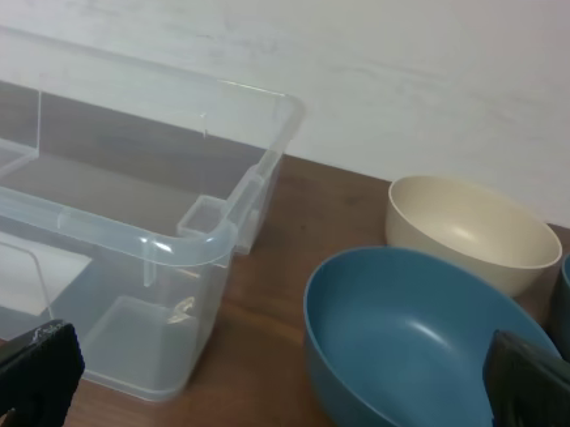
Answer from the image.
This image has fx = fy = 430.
To tow the blue bowl at [405, 316] toward the nearer side edge of the picture, do you pull it left?
a) yes b) no
b
Say the cream bowl at [452, 221] is blown leftward. Does it drift toward the edge or the middle of the image?
a) the middle b) the edge
a
